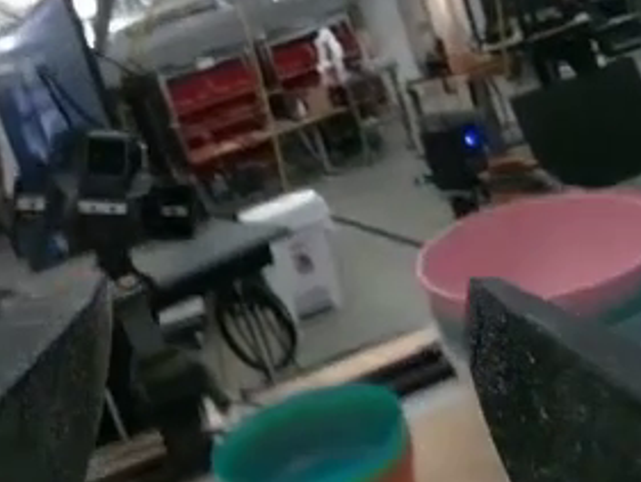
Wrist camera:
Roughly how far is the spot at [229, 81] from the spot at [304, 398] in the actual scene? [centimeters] Around 504.5cm.
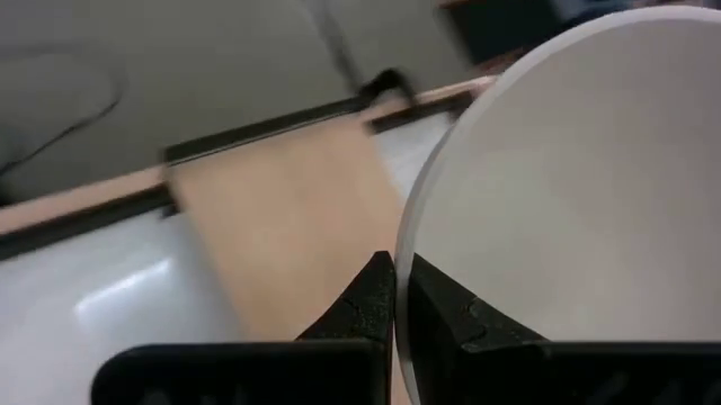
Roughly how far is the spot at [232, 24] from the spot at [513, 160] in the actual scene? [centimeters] Around 160.5cm.
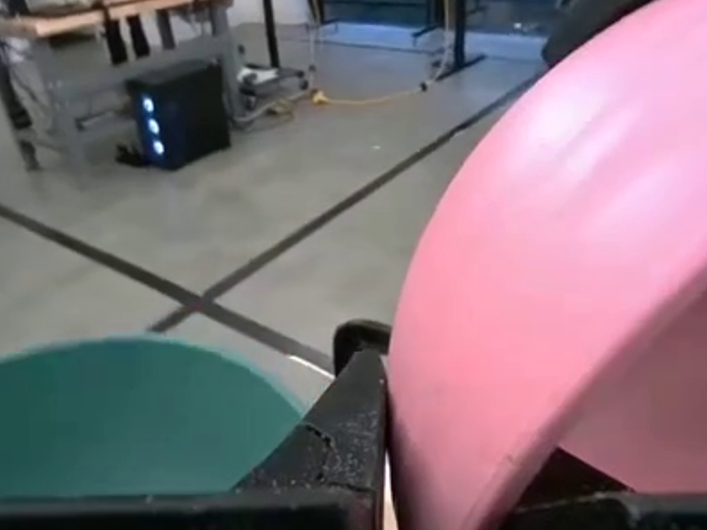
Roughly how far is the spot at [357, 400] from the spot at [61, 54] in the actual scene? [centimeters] Around 361.1cm.
